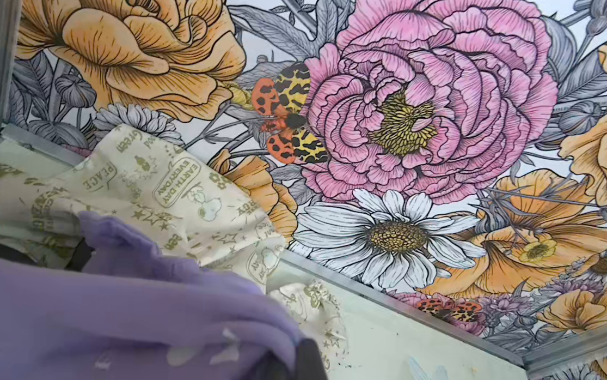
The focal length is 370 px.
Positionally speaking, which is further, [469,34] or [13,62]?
[13,62]

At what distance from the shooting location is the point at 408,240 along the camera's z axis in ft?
2.18

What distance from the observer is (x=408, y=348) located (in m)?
0.71

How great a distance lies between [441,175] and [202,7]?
0.40 meters

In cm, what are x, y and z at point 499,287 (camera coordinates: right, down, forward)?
(38.7, 17.6, 75.4)

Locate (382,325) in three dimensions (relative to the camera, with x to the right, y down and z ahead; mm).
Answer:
(146, 231, 707)

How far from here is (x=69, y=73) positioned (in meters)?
0.46

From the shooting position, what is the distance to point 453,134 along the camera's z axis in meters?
0.51

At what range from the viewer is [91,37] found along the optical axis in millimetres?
425

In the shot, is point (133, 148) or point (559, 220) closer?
point (133, 148)

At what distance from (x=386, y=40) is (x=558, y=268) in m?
0.56

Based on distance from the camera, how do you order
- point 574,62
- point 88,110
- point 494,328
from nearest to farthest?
point 574,62 → point 88,110 → point 494,328

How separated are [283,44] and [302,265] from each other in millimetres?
390

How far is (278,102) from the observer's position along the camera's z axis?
1.577 feet

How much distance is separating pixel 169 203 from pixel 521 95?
0.48 meters

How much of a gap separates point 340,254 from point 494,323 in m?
0.42

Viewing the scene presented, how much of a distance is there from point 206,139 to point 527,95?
1.422 ft

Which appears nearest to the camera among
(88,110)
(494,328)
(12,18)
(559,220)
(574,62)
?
(12,18)

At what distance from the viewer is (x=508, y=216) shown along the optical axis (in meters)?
0.62

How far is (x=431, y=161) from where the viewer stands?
0.54 m

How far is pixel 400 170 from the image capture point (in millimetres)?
556

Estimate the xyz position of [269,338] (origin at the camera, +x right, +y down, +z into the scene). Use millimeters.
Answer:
(-8, 33, 92)

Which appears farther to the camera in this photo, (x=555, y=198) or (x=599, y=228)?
(x=599, y=228)
